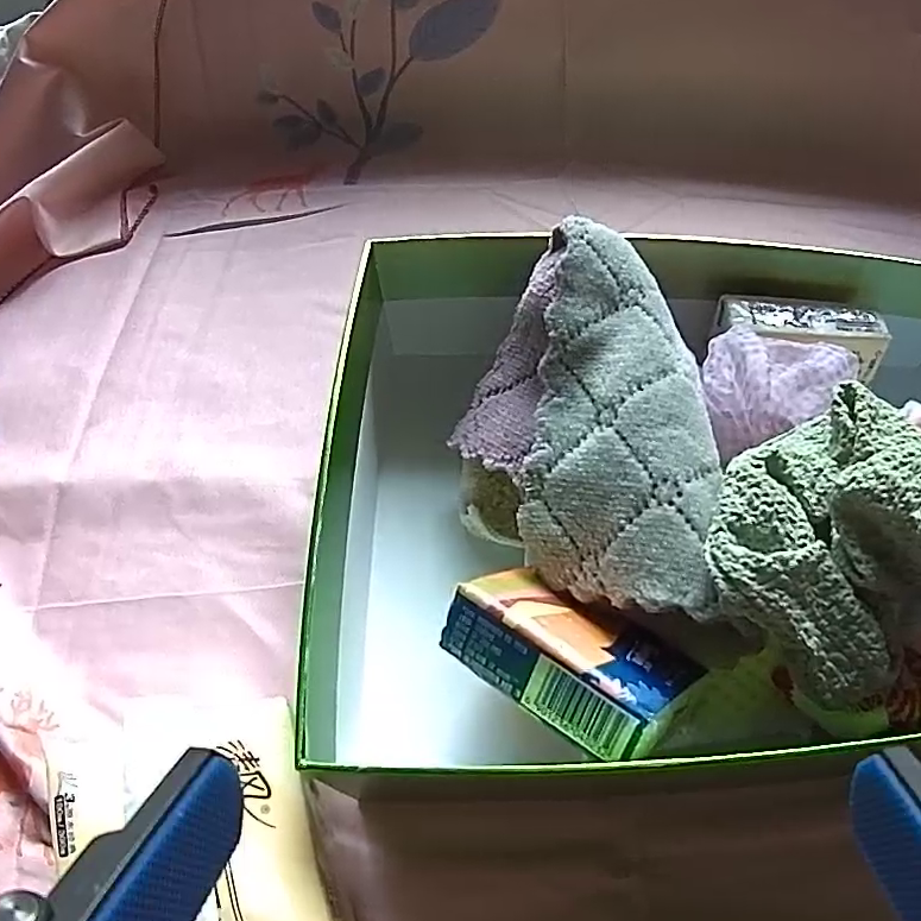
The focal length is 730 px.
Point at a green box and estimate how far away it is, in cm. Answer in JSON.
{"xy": [390, 716], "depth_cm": 25.3}
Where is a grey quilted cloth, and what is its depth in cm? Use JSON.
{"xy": [622, 474], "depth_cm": 22.0}
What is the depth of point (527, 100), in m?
0.411
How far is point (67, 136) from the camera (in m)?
0.338
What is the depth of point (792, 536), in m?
0.193
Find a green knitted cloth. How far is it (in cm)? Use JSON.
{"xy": [846, 512], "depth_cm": 19.0}
